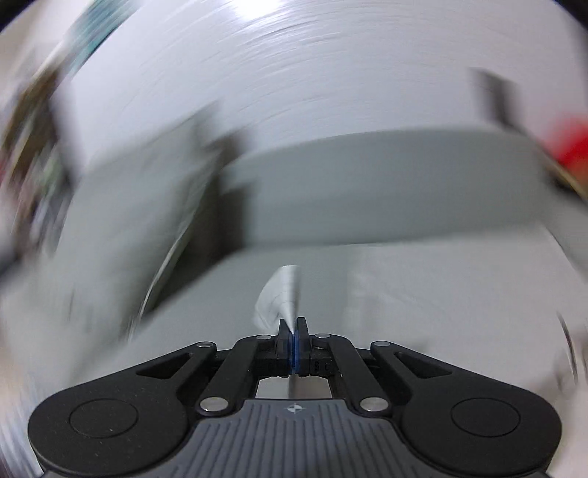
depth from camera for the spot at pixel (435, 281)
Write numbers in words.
Thirty-seven centimetres

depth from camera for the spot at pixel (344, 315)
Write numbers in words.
Thirty-five centimetres

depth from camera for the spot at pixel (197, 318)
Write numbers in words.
Forty-two centimetres

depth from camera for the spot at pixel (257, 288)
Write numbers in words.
Forty-seven centimetres

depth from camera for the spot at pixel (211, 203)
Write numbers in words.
Seventy-one centimetres

